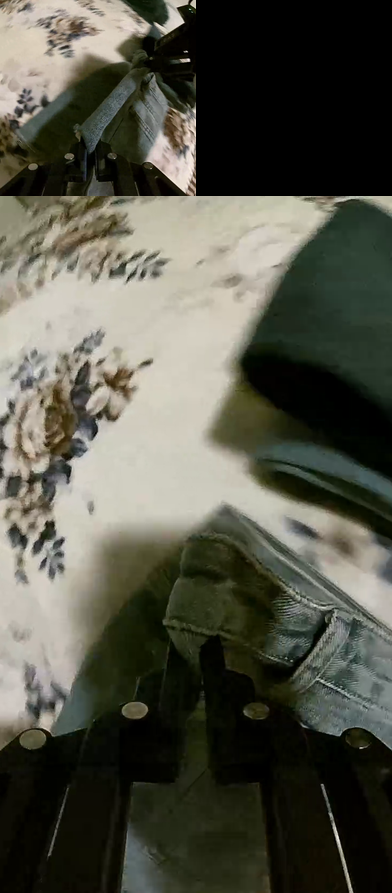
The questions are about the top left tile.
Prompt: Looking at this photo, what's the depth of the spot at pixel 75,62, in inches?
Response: 12.3 inches

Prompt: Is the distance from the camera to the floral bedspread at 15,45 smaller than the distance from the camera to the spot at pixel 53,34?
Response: Yes

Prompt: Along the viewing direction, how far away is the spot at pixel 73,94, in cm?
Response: 27.3 centimeters

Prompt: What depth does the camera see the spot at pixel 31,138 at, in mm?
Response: 205 millimeters

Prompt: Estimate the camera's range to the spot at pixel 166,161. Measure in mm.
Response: 305 millimeters

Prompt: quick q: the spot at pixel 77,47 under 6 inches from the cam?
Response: No

